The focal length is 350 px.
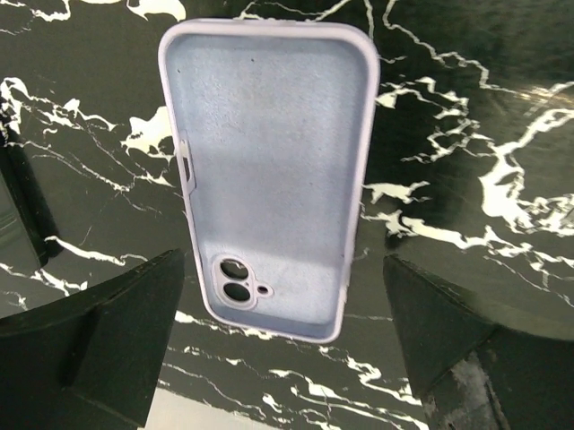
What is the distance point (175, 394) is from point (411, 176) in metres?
0.27

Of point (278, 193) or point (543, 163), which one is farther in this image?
point (278, 193)

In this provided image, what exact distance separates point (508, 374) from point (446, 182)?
78 mm

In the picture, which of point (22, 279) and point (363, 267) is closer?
point (363, 267)

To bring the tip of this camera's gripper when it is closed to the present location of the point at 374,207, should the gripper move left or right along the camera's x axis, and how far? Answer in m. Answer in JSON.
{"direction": "right", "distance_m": 0.038}

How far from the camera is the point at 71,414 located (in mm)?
74

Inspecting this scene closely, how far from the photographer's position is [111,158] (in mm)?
169

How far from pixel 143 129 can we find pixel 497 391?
15.6cm

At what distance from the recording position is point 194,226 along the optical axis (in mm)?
170

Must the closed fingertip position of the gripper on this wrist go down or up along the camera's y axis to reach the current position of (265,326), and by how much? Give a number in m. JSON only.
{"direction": "down", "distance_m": 0.043}

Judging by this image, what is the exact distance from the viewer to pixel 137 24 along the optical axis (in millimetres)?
129

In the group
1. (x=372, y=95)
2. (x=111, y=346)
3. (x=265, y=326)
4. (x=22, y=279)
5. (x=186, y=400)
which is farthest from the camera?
(x=186, y=400)

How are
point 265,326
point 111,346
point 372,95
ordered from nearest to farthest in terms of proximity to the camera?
point 111,346 < point 372,95 < point 265,326

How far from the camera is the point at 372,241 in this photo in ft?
0.51

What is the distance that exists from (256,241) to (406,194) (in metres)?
0.07

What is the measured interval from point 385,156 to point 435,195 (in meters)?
0.03

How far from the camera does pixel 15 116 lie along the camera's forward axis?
0.17 m

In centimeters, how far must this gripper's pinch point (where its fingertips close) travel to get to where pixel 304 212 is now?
2.4

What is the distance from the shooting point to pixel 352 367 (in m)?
0.21

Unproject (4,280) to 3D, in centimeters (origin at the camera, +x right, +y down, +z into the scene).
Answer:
(-21.8, 4.8, 26.6)

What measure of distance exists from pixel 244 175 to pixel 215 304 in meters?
0.09

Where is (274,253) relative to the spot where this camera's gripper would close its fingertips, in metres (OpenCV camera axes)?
(-0.005, -0.002, 0.022)

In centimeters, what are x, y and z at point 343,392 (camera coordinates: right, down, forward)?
(3.6, 11.4, 22.7)

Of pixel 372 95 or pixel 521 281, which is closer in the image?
pixel 372 95

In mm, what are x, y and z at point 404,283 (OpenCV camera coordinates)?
(42, 24, 127)

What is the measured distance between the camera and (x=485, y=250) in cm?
14.3

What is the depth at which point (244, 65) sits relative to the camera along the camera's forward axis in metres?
0.12
